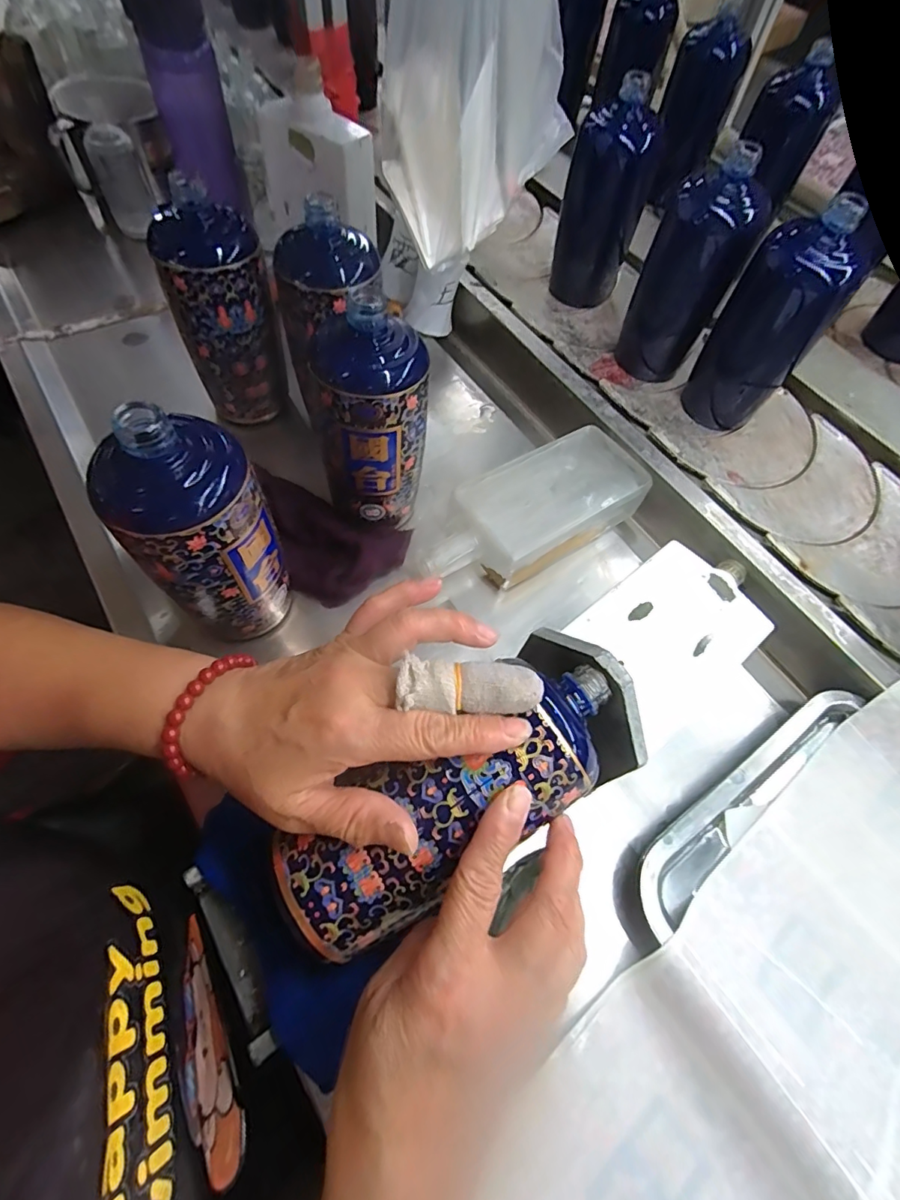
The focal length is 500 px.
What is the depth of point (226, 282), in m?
0.401
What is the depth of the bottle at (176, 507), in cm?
31.7
